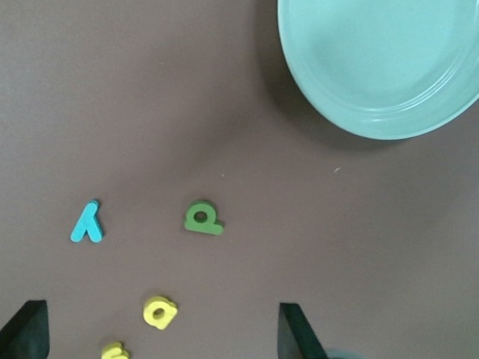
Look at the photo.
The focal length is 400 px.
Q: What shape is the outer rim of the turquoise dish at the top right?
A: Its rim is curved, like part of a circle.
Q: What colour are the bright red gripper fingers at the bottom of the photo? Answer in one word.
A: Black
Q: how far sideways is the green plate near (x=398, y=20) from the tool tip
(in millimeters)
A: right 173 millimetres
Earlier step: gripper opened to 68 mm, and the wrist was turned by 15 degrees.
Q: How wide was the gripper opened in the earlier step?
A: 68 mm
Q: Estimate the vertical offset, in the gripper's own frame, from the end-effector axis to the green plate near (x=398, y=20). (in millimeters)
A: up 156 millimetres
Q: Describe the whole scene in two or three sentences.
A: A plain brownish-grey surface is seen from above, with a few small colourful pieces scattered on its left side. Part of a smooth, rounded turquoise dish shows at the top right. Dark gripper fingers poke in along the bottom edge.
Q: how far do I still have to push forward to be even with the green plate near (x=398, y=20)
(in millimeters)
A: 165 millimetres
